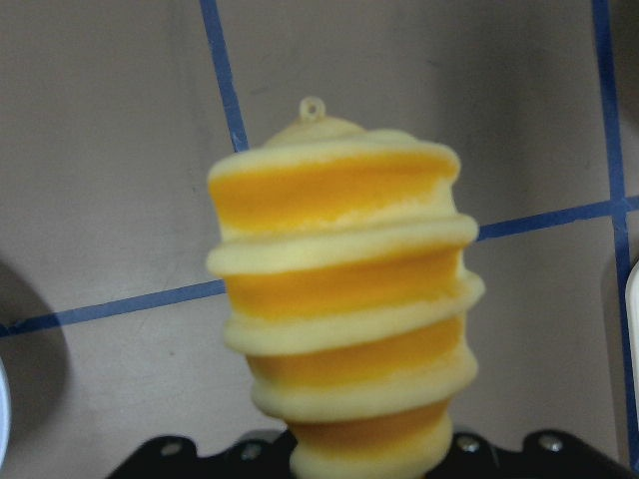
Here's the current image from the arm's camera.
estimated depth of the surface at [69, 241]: 30.8 cm
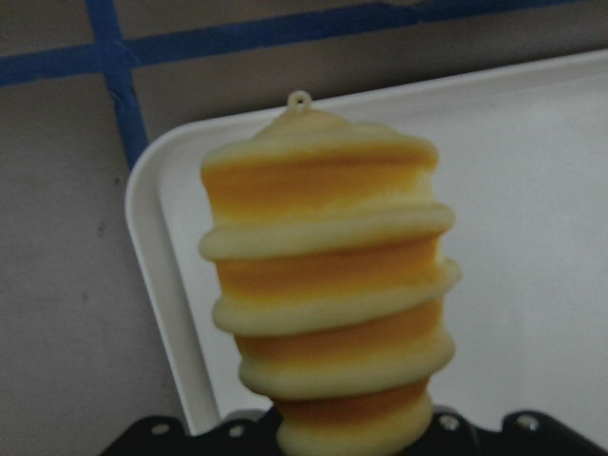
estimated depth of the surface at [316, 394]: 9.5 cm
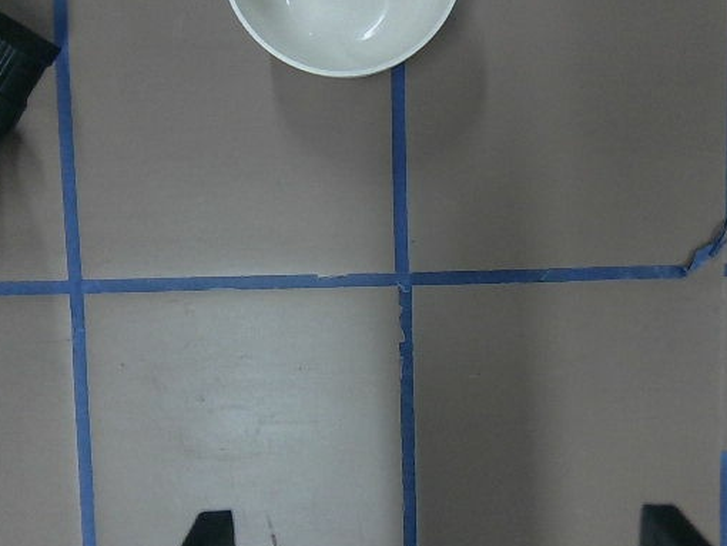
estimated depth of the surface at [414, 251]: 48.4 cm
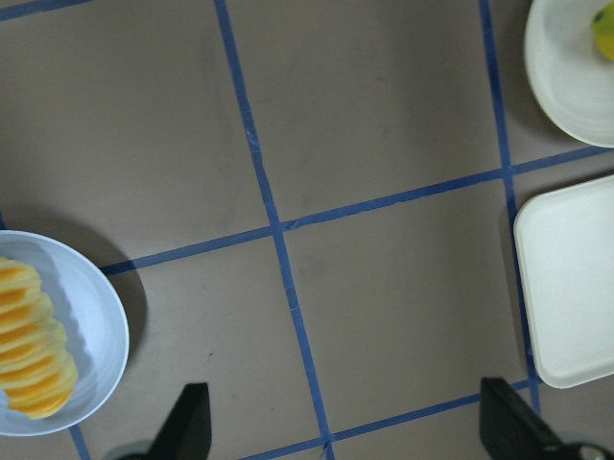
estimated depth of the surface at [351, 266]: 45.0 cm
